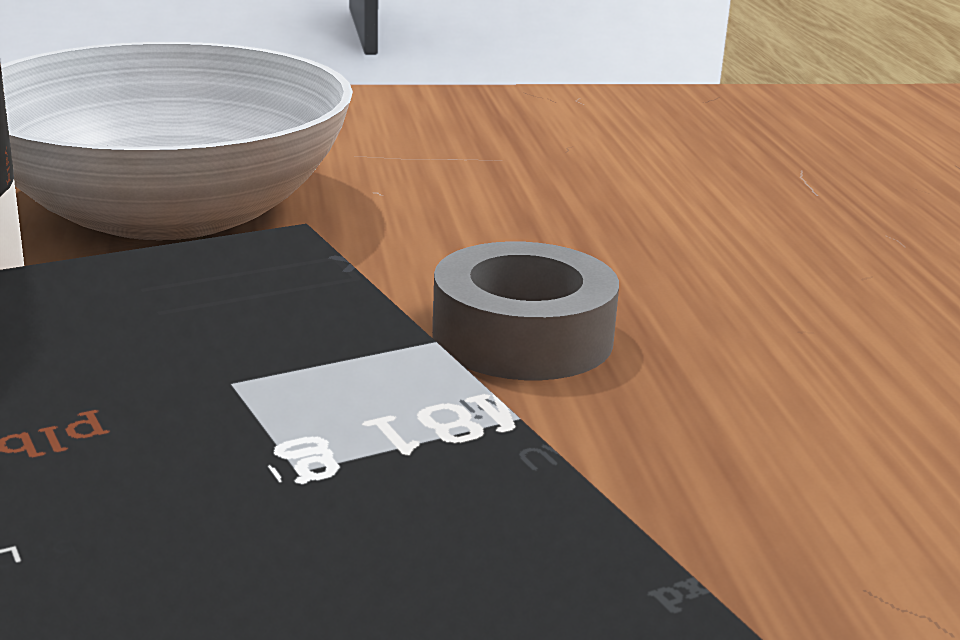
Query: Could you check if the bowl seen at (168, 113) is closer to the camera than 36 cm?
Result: No
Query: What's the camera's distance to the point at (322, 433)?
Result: 26.0 cm
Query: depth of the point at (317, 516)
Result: 23.4 cm
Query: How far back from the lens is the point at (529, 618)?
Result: 21.1 cm
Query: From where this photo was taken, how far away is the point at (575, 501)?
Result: 24.2 cm
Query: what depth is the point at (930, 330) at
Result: 39.2 cm
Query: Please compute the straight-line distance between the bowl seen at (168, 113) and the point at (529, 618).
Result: 32.9 cm
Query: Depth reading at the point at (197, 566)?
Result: 21.9 cm
